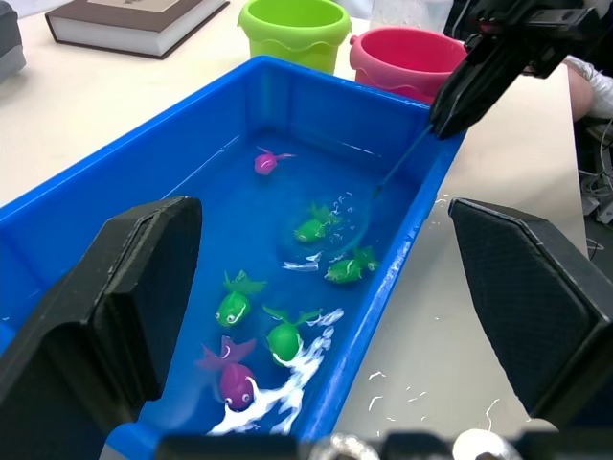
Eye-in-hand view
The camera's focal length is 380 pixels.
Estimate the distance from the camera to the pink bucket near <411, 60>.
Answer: ~14.6 in
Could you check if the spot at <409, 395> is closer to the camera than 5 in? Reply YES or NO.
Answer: NO
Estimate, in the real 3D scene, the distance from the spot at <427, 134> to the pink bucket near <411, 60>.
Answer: ~6.0 in
